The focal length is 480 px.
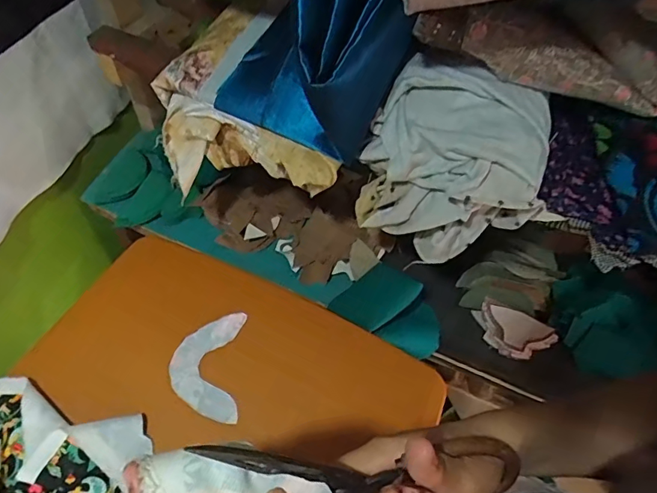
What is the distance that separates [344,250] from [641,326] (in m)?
0.435

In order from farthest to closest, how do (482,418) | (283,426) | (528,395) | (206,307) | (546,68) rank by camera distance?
(528,395)
(206,307)
(283,426)
(546,68)
(482,418)

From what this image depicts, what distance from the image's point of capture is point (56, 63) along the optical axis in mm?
747

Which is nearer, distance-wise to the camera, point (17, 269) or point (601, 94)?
point (601, 94)

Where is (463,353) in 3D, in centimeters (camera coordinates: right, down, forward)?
(19.4, 15.6, 71.0)

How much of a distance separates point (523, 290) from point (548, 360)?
0.337 feet

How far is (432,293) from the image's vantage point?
759 mm

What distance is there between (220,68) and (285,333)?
1.099 feet

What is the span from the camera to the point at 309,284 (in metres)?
0.762

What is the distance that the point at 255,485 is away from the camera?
22.9cm

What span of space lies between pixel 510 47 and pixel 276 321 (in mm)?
406

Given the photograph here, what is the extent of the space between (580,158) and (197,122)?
432 mm

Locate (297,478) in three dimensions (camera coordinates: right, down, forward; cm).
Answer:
(-1.6, 11.6, 24.0)

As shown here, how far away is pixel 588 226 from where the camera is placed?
52.0cm

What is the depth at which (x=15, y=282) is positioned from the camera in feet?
2.678

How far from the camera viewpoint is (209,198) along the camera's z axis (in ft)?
2.661

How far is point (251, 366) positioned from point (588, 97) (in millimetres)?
475

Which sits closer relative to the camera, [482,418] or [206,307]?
[482,418]

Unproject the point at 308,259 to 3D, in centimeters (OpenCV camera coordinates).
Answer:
(-3.3, 2.1, 77.8)

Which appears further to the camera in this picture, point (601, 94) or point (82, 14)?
point (82, 14)

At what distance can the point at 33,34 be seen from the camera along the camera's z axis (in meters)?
0.687

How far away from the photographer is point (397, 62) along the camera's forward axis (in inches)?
20.36

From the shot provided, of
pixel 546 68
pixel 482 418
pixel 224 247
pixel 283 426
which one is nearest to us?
pixel 482 418
